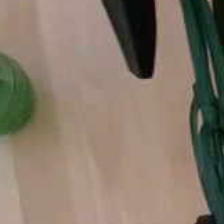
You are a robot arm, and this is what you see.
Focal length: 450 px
Along the camera's viewing axis, the green stem near (206, 93) is 11.2 cm out.
Point (50, 100) is at a depth of 43.5 cm.
Between point (96, 80) and point (206, 35), the greater distance from the camera belongs to point (96, 80).
Going straight from the green stem near (206, 93) to point (50, 100) covers 33.3 cm.
The camera's distance to point (71, 49) comes out to 44.3 cm.
Point (87, 89) appears at a camera distance of 42.9 cm.
